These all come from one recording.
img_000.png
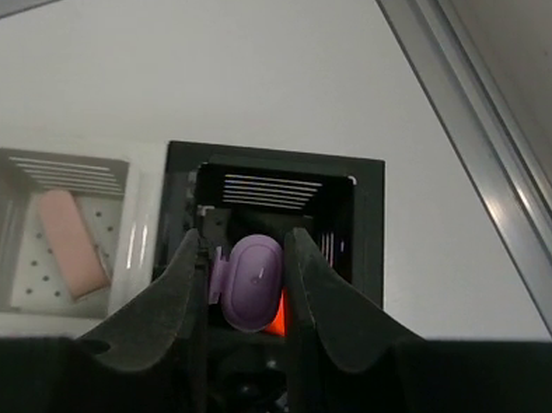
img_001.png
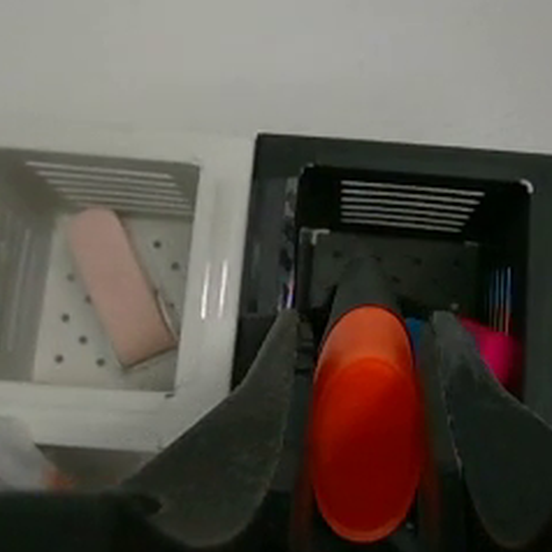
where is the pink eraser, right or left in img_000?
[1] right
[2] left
[2]
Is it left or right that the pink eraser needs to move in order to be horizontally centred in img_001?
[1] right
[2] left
[1]
